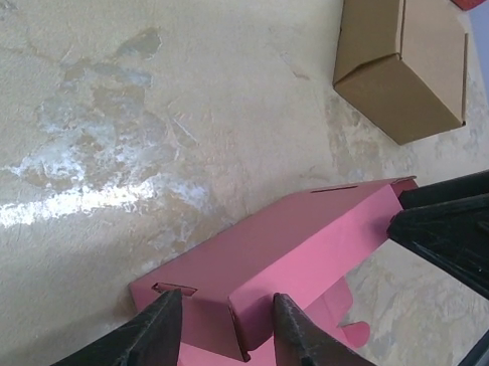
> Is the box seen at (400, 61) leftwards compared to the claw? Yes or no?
No.
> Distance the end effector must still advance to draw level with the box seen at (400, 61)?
20.3 cm.
